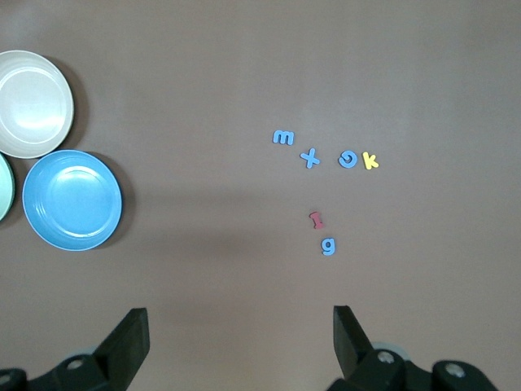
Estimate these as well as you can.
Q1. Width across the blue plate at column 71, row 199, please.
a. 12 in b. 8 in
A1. b. 8 in

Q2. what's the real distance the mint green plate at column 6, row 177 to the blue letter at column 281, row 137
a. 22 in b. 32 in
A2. a. 22 in

